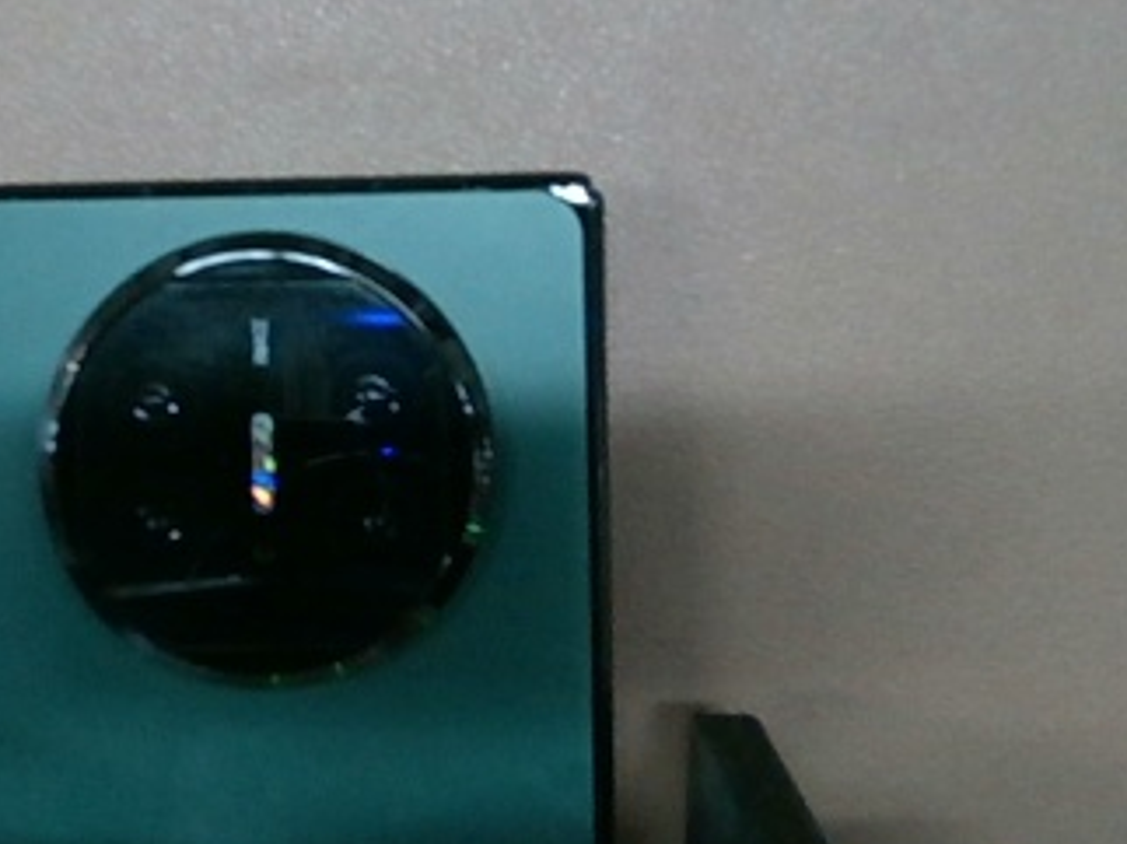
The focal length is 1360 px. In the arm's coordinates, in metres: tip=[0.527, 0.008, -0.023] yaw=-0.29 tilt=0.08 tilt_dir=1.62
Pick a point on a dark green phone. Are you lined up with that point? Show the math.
Dark green phone: at (281, 810)
Going straight down, the gripper lands at: (289, 745)
Gap right in the image: about 0.002 m
Gap up in the image: about 0.005 m, ignoring height (the point only appears below the landing spot because of the viewpoint)
Image right, in the arm's axes = (cos(yaw), sin(yaw)) = (cos(-0.29), sin(-0.29)) = (0.958, -0.286)
Image up, in the arm's axes = (-sin(yaw), cos(yaw)) = (0.286, 0.958)
Move = gap right * image right + gap up * image up = 0.002 * (0.958, -0.286) + 0.005 * (0.286, 0.958) = (0.003, 0.004) m
Goal = tip + move = (0.527, 0.008) + (0.003, 0.004) = (0.530, 0.012) m
Length of the move = sqrt(0.003^2 + 0.004^2) = 0.005 m
Lined up (within 0.02 m)? 0.005 < 0.02, so yes
